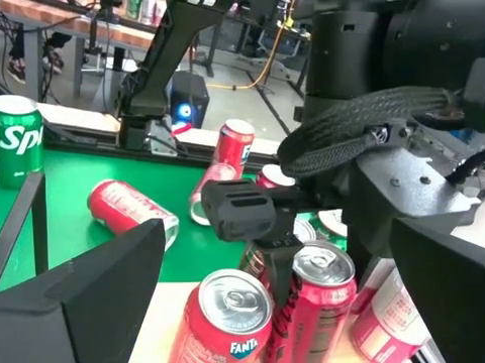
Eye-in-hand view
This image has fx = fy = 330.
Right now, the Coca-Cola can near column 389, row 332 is 12 in from the gripper tips.
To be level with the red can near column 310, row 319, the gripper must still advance 4 in.
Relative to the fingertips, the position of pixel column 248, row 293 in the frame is lower.
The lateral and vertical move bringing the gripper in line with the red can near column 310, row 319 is 1 in to the right and 5 in down.
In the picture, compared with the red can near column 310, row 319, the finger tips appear higher.
